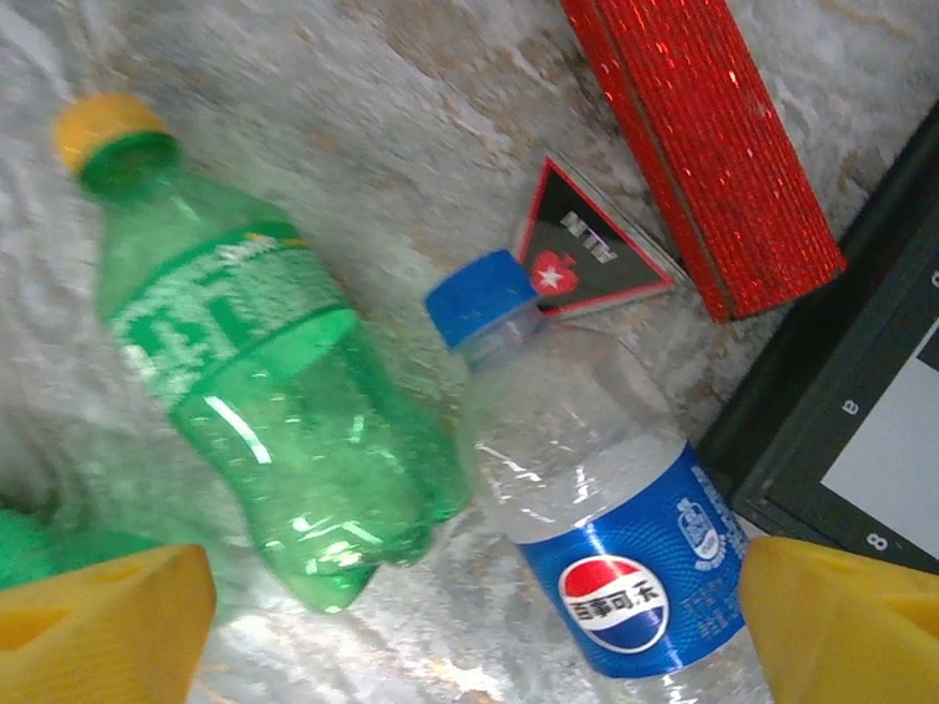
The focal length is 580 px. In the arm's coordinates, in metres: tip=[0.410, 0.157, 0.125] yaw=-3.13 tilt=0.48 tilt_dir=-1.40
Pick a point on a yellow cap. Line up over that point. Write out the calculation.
Yellow cap: at (96, 121)
Going straight down, the gripper lands at: (493, 498)
Offset right in the image ≈ -0.110 m
Offset up in the image ≈ 0.105 m
Image right, in the arm's axes = (cos(yaw), sin(yaw)) = (cos(-3.13), sin(-3.13)) = (-1.000, -0.012)
Image up, in the arm's axes = (-sin(yaw), cos(yaw)) = (0.012, -1.000)
Move = offset right × image right + offset up × image up = -0.110 × (-1.000, -0.012) + 0.105 × (0.012, -1.000) = (0.111, -0.104) m
New position = tip + move = (0.410, 0.157) + (0.111, -0.104) = (0.521, 0.053) m
Length of the move = √(0.111² + (-0.104)²) = 0.152 m
Lined up already (within 0.02 m)? 0.152 ≥ 0.02, so no
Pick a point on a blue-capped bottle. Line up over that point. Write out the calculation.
Blue-capped bottle: at (575, 451)
Going straight down, the gripper lands at: (493, 498)
Offset right in the image ≈ 0.020 m
Offset up in the image ≈ 0.013 m
Image right, in the arm's axes = (cos(yaw), sin(yaw)) = (cos(-3.13), sin(-3.13)) = (-1.000, -0.012)
Image up, in the arm's axes = (-sin(yaw), cos(yaw)) = (0.012, -1.000)
Move = offset right × image right + offset up × image up = 0.020 × (-1.000, -0.012) + 0.013 × (0.012, -1.000) = (-0.020, -0.013) m
New position = tip + move = (0.410, 0.157) + (-0.020, -0.013) = (0.390, 0.144) m
Length of the move = √((-0.020)² + (-0.013)²) = 0.024 m
Lined up already (within 0.02 m)? 0.024 ≥ 0.02, so no
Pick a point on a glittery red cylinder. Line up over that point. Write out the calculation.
Glittery red cylinder: at (682, 87)
Going straight down, the gripper lands at: (493, 498)
Offset right in the image ≈ 0.053 m
Offset up in the image ≈ 0.108 m
Image right, in the arm's axes = (cos(yaw), sin(yaw)) = (cos(-3.13), sin(-3.13)) = (-1.000, -0.012)
Image up, in the arm's axes = (-sin(yaw), cos(yaw)) = (0.012, -1.000)
Move = offset right × image right + offset up × image up = 0.053 × (-1.000, -0.012) + 0.108 × (0.012, -1.000) = (-0.052, -0.109) m
New position = tip + move = (0.410, 0.157) + (-0.052, -0.109) = (0.358, 0.048) m
Length of the move = √((-0.052)² + (-0.109)²) = 0.121 m
Lined up already (within 0.02 m)? 0.121 ≥ 0.02, so no
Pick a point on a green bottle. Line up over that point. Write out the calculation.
Green bottle: at (236, 329)
Going straight down, the gripper lands at: (493, 498)
Offset right in the image ≈ -0.062 m
Offset up in the image ≈ 0.044 m
Image right, in the arm's axes = (cos(yaw), sin(yaw)) = (cos(-3.13), sin(-3.13)) = (-1.000, -0.012)
Image up, in the arm's axes = (-sin(yaw), cos(yaw)) = (0.012, -1.000)
Move = offset right × image right + offset up × image up = -0.062 × (-1.000, -0.012) + 0.044 × (0.012, -1.000) = (0.063, -0.043) m
New position = tip + move = (0.410, 0.157) + (0.063, -0.043) = (0.473, 0.114) m
Length of the move = √(0.063² + (-0.043)²) = 0.076 m
Lined up already (within 0.02 m)? 0.076 ≥ 0.02, so no
